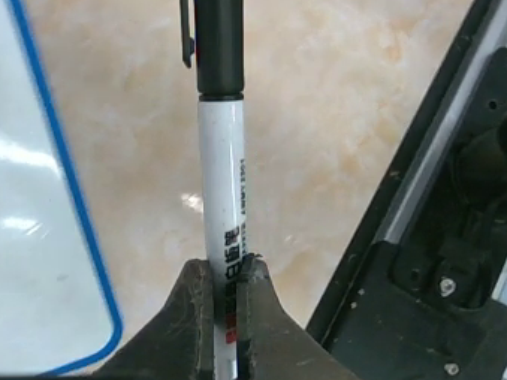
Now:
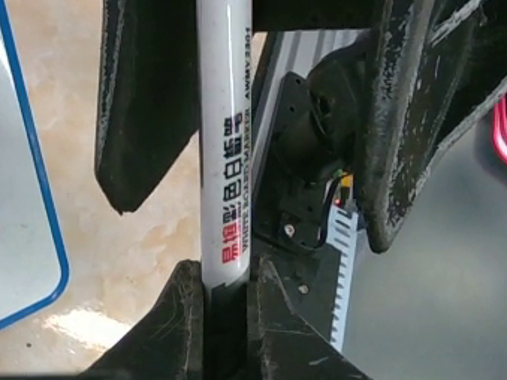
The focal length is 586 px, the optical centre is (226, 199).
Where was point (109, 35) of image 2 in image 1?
moved
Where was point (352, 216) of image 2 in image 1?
out of view
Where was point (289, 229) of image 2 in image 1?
[447, 285]
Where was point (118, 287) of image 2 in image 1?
hidden
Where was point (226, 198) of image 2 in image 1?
moved
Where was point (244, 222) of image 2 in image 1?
moved
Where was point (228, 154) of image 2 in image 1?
moved
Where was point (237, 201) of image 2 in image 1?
moved
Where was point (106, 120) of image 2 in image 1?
moved
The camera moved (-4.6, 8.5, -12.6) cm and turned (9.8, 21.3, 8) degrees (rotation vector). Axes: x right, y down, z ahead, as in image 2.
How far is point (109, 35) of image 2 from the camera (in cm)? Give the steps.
Same point in image 1: it moved, so can't triangulate
Depth by eye ≈ 12.5 cm
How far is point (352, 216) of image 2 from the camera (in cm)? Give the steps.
Same point in image 1: out of view, so can't triangulate
Depth by eye ≈ 58.2 cm
